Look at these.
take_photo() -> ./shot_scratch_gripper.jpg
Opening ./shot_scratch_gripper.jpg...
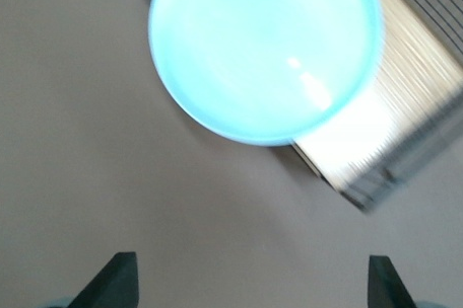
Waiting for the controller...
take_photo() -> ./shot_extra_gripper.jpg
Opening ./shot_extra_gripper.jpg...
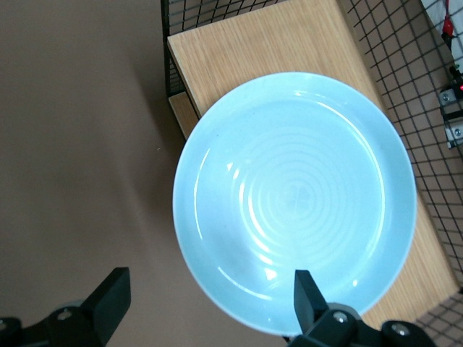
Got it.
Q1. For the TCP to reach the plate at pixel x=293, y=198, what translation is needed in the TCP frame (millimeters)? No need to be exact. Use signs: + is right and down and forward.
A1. +57, -36, +54

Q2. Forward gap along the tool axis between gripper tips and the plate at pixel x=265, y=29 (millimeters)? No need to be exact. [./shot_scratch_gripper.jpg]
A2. 180

